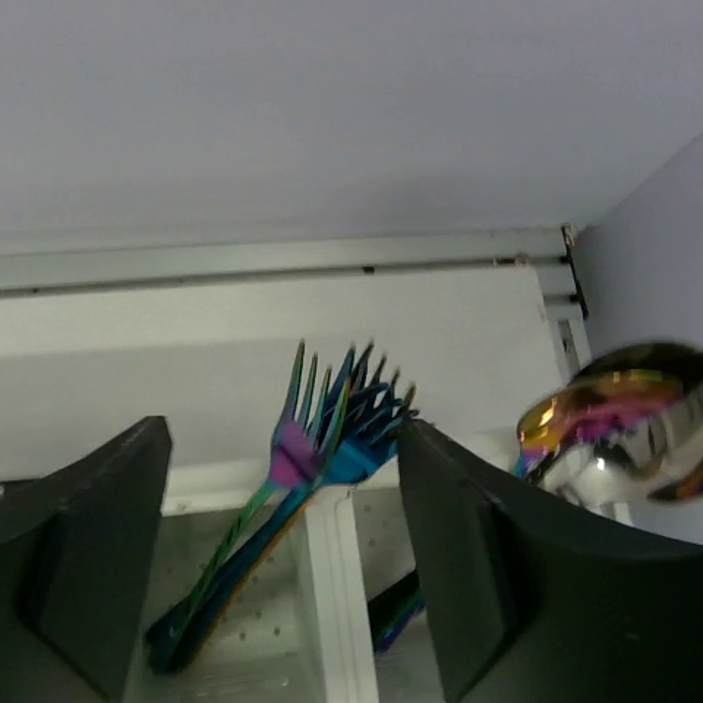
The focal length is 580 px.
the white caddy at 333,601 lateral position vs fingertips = 18 mm right.
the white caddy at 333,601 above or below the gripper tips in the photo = Below.
